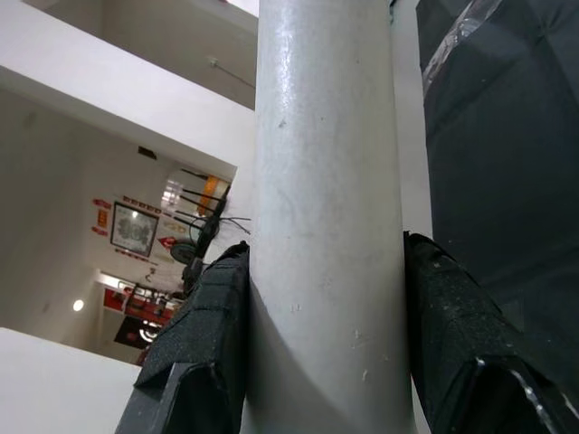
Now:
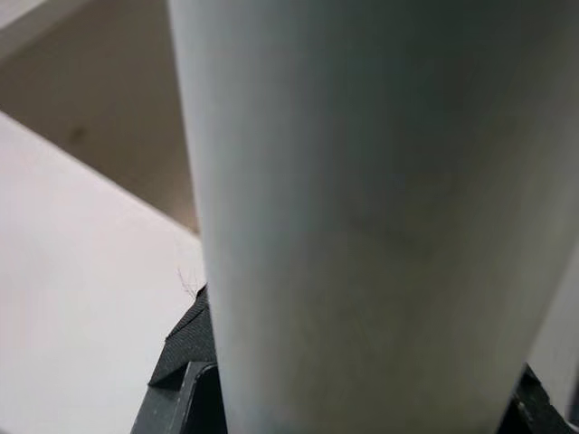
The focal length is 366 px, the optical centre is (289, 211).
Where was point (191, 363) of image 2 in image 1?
on the gripper
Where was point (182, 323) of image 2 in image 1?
on the gripper
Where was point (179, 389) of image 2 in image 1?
on the gripper
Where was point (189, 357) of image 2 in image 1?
on the gripper
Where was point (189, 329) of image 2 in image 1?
on the gripper
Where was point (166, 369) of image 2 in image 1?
on the gripper
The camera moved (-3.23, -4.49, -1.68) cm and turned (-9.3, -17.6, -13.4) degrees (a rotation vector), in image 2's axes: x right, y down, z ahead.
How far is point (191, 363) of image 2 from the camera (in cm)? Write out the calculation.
In image 1: it moves with the camera, so can't triangulate
Estimated depth ≈ 6.4 cm
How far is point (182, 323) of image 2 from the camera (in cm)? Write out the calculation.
In image 1: it moves with the camera, so can't triangulate
Estimated depth ≈ 7.5 cm
